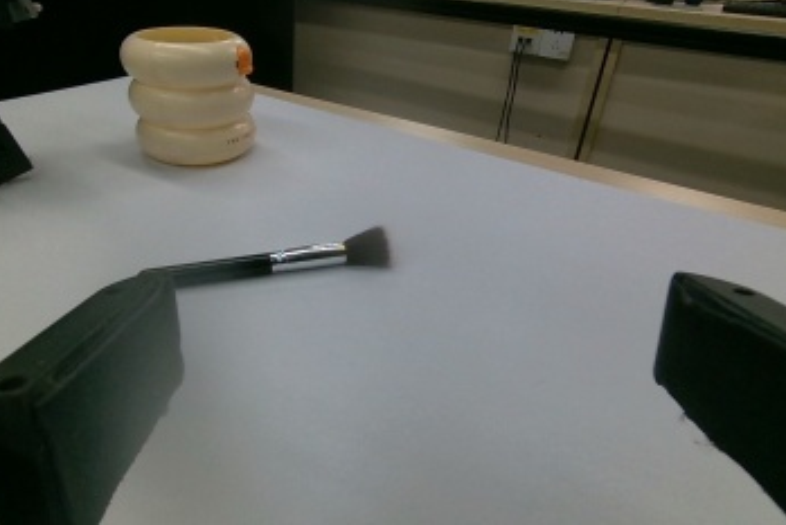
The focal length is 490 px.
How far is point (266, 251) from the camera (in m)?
0.314
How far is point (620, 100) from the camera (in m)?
1.386
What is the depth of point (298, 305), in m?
0.271
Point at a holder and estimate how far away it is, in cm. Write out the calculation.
Pixel: (190, 93)
Edges: (129, 96), (253, 96)
Size in pixels = 253 - 129 = 124 px
Actual size ~ 9.8 cm
Depth = focal length * actual size / size in pixels = 490 * 9.8 / 124 = 38.7 cm
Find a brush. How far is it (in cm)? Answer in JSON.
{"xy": [269, 260], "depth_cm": 28.9}
